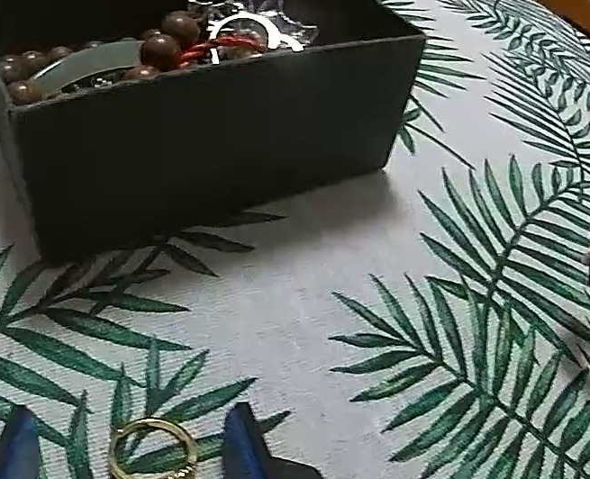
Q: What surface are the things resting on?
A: A white cloth with green leaves
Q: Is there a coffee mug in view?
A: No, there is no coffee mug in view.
Q: From the camera, how far is the leaf-print cloth at (x=448, y=299)?
A: 17.2 cm
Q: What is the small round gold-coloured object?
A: It is a gold-coloured ring.
